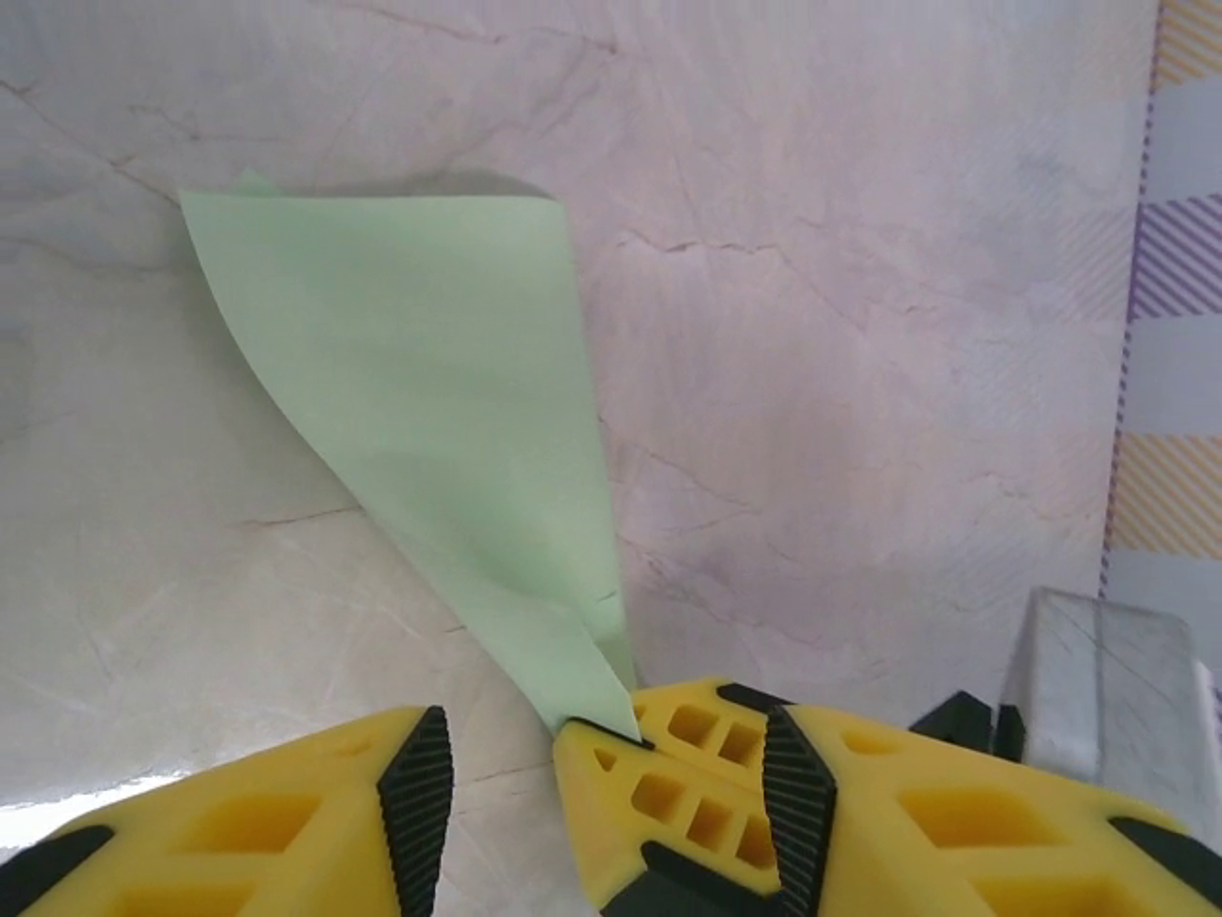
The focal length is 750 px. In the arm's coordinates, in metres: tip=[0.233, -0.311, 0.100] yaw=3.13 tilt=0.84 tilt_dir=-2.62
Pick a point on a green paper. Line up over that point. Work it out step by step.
Green paper: pixel (409, 325)
Going straight down, the gripper lands at: (320, 616)
Offset right in the picture ≈ 0.019 m
Offset up in the picture ≈ 0.059 m
Picture right, in the arm's axes = (cos(yaw), sin(yaw)) = (cos(3.13), sin(3.13)) = (-1.000, 0.012)
Picture up, in the arm's axes = (-sin(yaw), cos(yaw)) = (-0.012, -1.000)
Move = offset right × picture right + offset up × picture up = 0.019 × (-1.000, 0.012) + 0.059 × (-0.012, -1.000) = (-0.020, -0.059) m
New position = tip + move = (0.233, -0.311) + (-0.020, -0.059) = (0.213, -0.370) m
Distance to move = √((-0.020)² + (-0.059)²) = 0.062 m
Already lined up (within 0.02 m)? 0.062 ≥ 0.02, so no
